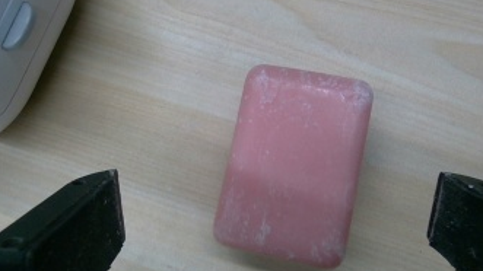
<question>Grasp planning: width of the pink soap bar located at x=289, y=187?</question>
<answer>4.9 centimeters.</answer>
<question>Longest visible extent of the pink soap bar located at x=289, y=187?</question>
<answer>7.3 centimeters.</answer>
